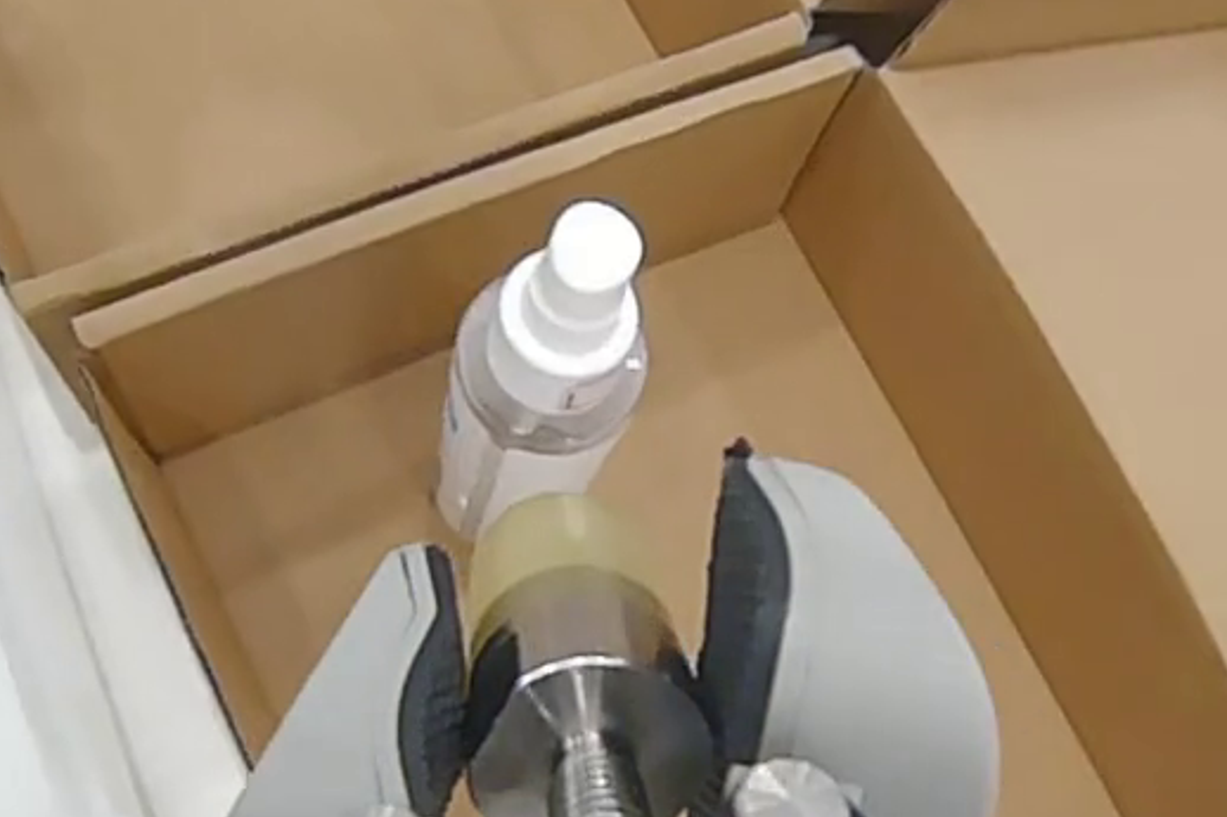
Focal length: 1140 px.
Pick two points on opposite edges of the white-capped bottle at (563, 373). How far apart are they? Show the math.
True size ≈ 3.9 cm
Opposite edges: (452, 357), (642, 386)
Size in the image = √((642 − 452)² + (386 − 357)²) = 192 px
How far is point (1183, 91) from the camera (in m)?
0.355
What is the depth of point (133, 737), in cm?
28.9
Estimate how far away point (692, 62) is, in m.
0.287
